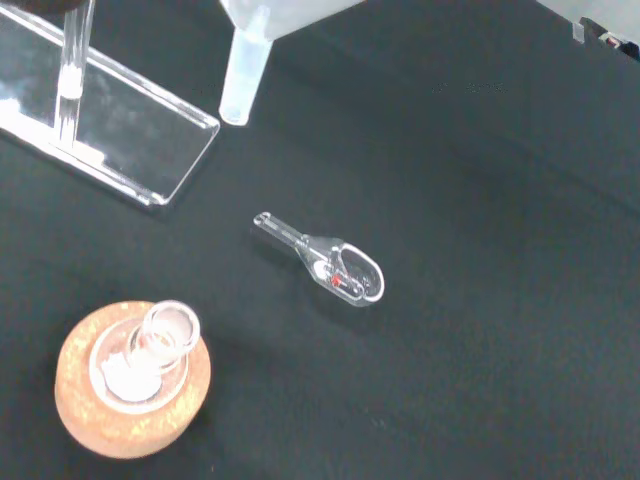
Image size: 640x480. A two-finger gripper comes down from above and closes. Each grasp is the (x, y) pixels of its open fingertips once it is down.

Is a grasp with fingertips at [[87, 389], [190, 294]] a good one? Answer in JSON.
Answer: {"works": true}

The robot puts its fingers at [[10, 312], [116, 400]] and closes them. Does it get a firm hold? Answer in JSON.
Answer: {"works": false, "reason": "finger_hits_object"}

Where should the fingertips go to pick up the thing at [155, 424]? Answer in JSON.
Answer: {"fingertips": [[89, 310], [225, 385]]}

